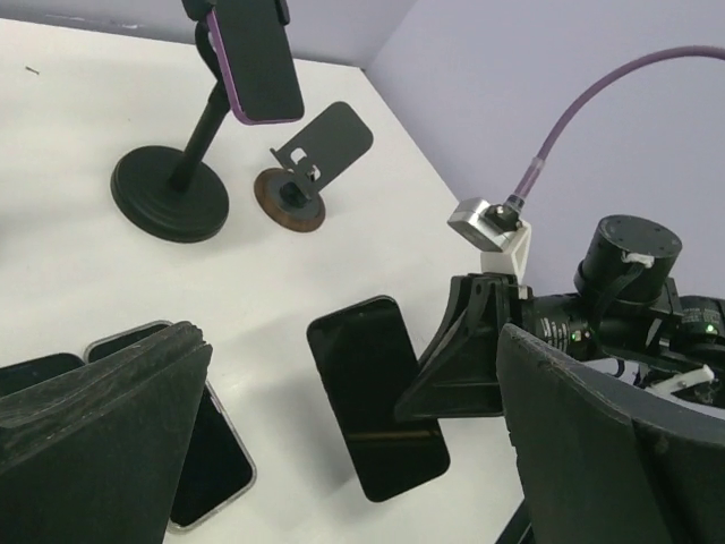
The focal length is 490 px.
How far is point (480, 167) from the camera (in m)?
0.855
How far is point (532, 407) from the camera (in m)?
0.114
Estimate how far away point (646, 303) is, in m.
0.351
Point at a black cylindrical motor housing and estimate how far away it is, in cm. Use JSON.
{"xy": [627, 235], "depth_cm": 34.4}
